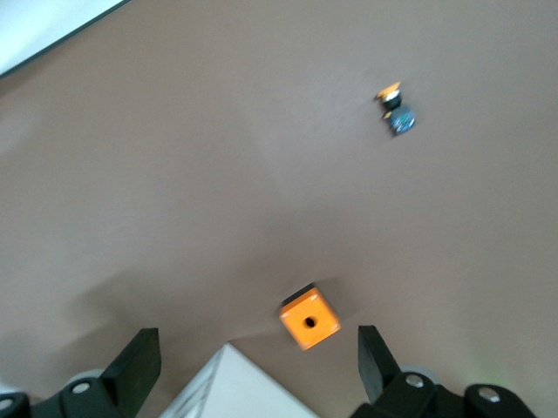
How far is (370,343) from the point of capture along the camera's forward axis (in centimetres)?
13.3

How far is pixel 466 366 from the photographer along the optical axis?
642mm

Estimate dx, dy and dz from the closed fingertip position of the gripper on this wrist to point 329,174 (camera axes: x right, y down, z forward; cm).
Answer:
(9.7, -12.4, 44.1)

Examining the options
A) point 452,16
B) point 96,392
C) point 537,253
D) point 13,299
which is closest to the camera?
point 96,392

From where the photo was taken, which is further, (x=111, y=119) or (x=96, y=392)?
(x=111, y=119)

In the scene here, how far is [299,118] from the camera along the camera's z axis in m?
0.594

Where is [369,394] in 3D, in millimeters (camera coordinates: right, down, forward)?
(36, 76, 138)

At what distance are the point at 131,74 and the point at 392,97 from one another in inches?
18.05

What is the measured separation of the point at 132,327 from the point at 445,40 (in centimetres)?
78.1

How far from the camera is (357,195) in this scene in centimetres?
60.8

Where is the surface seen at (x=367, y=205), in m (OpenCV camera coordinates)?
(0.156, -0.010, 0.609)

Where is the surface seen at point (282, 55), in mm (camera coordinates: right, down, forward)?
(2, -268, 580)

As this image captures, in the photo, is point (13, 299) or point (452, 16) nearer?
point (452, 16)

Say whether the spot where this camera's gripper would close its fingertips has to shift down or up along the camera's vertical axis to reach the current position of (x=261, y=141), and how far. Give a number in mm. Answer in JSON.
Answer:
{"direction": "up", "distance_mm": 183}

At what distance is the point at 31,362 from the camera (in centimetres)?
69.4

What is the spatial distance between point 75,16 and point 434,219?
28.83 inches

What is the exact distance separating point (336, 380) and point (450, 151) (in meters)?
0.483

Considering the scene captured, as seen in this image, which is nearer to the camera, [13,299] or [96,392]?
[96,392]

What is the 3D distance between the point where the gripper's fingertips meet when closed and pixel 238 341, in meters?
0.541

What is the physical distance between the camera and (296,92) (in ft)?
1.930

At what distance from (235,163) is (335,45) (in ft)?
0.871

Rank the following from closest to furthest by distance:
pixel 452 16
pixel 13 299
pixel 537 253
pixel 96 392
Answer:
1. pixel 96 392
2. pixel 452 16
3. pixel 537 253
4. pixel 13 299

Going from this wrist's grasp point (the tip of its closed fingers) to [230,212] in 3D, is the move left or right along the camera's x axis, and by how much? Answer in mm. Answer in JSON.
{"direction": "left", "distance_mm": 82}

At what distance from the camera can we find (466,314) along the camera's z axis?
0.628 m

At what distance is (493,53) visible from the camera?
561mm

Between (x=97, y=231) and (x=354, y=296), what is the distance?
507 millimetres

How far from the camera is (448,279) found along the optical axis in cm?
62.1
